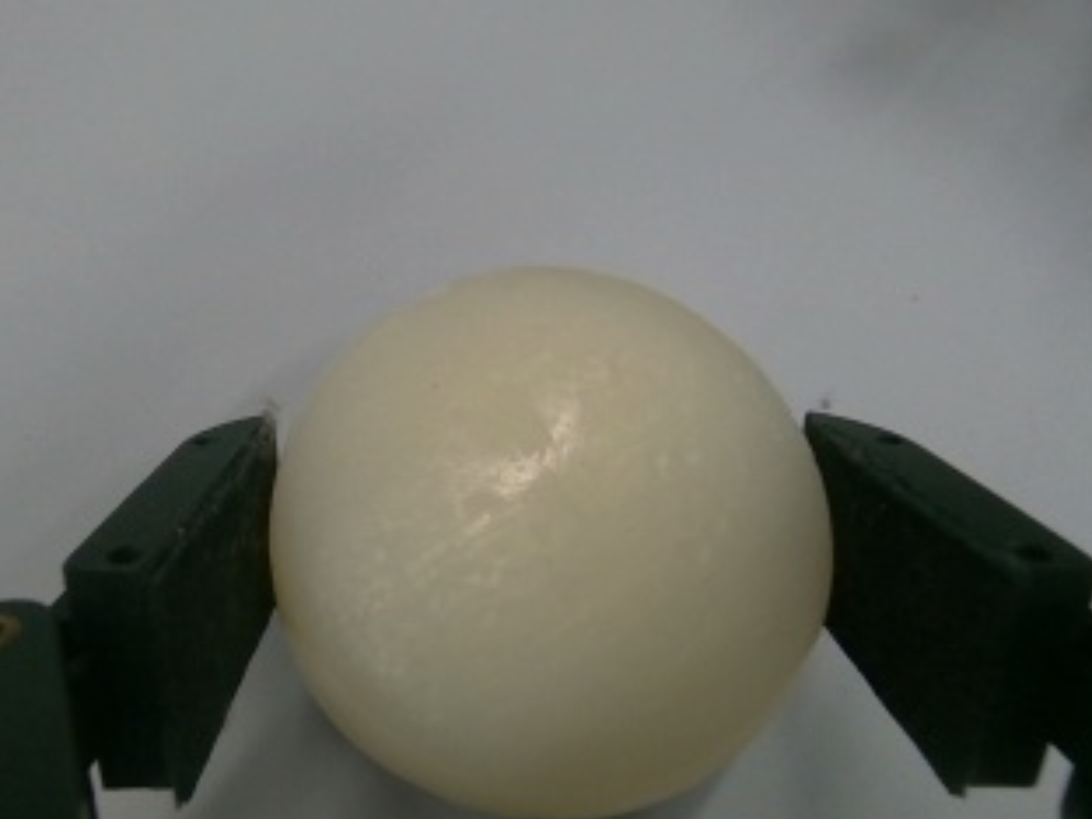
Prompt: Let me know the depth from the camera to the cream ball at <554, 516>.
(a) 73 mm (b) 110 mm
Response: a

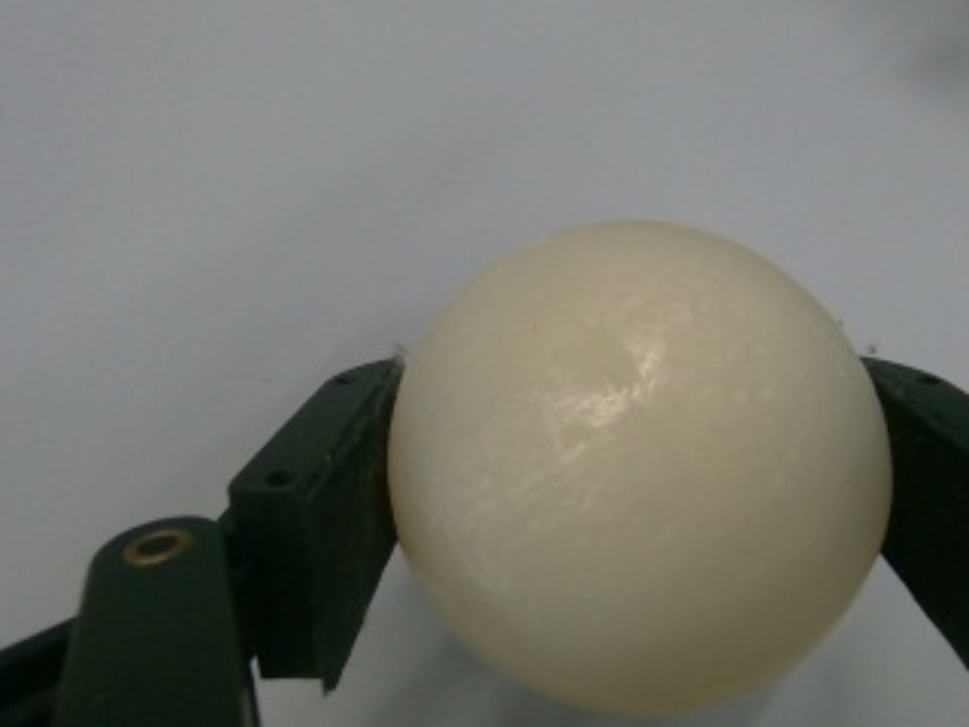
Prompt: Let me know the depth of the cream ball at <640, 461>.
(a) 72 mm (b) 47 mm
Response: a

